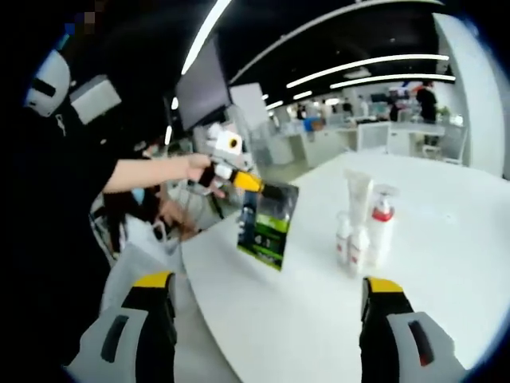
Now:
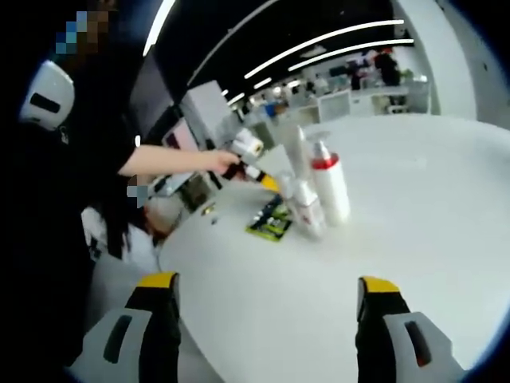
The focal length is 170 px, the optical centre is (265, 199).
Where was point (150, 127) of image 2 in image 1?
[195, 119]
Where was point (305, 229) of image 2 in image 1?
[348, 265]
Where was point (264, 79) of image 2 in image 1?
[305, 91]
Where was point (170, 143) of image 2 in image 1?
hidden
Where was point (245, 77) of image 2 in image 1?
[287, 86]
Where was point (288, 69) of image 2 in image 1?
[330, 86]
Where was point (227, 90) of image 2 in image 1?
[267, 95]
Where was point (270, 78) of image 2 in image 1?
[311, 91]
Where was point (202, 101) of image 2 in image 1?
[241, 101]
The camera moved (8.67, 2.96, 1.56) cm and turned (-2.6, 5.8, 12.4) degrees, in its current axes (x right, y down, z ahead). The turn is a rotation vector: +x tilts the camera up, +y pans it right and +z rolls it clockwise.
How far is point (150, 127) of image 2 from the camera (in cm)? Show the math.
In image 1: (195, 119)
Lens distortion: too large to triangulate
Depth by eye ≈ 72.0 cm
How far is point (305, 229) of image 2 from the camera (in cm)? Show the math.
In image 1: (348, 265)
Lens distortion: too large to triangulate
Depth by eye ≈ 30.2 cm
